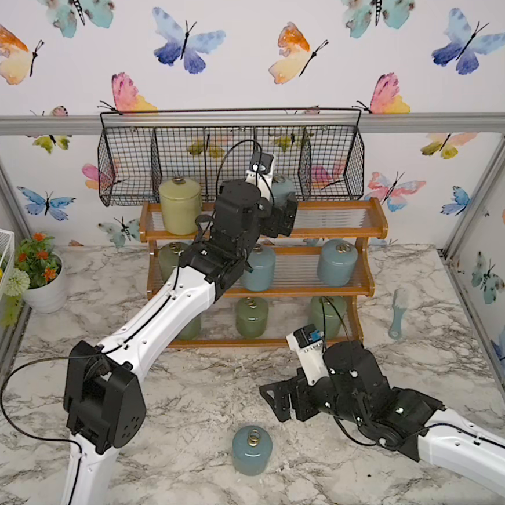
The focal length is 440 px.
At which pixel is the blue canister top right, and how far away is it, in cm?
(251, 447), 80.5 cm
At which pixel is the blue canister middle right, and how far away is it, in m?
(336, 261), 0.916 m
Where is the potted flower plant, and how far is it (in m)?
(37, 279), 1.033 m
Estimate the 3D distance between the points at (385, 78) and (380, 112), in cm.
7.5
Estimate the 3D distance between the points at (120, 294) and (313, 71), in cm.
69.0
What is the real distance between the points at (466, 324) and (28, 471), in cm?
105.0
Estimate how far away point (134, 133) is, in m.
0.952
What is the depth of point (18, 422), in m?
0.924
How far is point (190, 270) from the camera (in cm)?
62.5
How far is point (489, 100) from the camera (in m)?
0.933
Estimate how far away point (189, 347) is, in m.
1.036
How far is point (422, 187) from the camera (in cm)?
111.0
